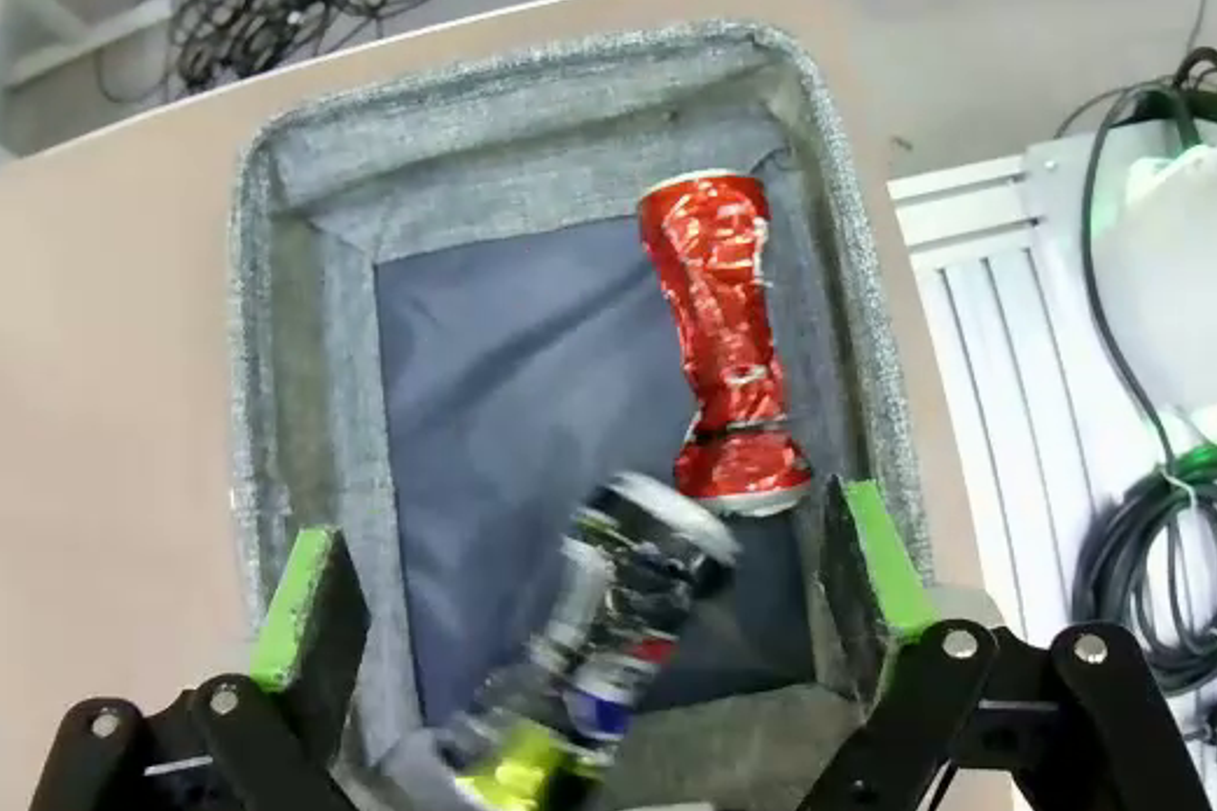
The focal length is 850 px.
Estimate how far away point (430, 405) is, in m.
0.353
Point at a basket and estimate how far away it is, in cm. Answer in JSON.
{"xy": [505, 115], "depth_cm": 32.3}
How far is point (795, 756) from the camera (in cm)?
28.7
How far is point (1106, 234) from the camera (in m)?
0.433
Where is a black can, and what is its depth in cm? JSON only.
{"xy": [608, 627], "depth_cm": 27.0}
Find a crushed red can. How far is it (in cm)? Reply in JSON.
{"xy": [718, 337], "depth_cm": 29.7}
